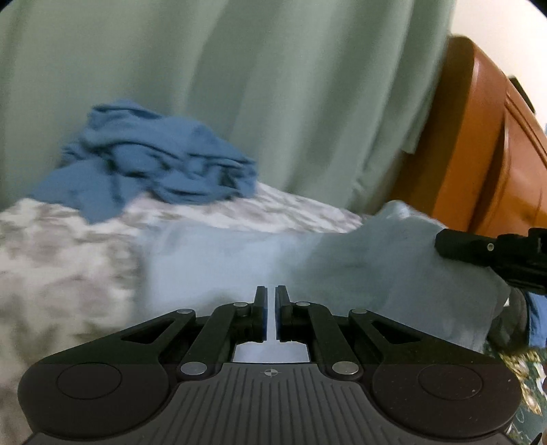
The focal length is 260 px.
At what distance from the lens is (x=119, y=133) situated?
31.2cm

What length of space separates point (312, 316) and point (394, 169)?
563mm

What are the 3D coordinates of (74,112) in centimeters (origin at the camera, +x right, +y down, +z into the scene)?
(-37.2, -23.1, 33.4)

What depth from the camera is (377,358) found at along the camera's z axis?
0.068m

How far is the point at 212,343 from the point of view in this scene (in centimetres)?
7.4

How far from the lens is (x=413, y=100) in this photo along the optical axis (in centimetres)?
44.1

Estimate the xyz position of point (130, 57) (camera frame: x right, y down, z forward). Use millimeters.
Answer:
(-287, -358, 367)

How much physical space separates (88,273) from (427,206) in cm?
55.9

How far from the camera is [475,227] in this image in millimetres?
441

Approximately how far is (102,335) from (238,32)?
0.538 m

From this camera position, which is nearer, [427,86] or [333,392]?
[333,392]

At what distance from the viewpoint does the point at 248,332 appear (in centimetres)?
10.1

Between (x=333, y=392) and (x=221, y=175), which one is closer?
(x=333, y=392)

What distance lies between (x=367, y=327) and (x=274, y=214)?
35.7 cm

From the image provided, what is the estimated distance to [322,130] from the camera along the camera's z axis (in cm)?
51.1

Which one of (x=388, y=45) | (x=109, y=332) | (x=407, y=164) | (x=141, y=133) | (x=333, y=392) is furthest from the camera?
(x=407, y=164)

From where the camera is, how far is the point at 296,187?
1.897ft

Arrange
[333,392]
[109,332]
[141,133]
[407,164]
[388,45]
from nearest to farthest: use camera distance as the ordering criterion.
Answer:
[333,392] < [109,332] < [141,133] < [388,45] < [407,164]

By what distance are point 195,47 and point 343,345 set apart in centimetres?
54.7

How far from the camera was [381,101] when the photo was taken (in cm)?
44.9

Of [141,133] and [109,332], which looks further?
[141,133]

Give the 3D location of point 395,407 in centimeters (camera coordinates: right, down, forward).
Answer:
(2.8, 3.9, 4.3)

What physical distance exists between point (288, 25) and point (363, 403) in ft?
1.810
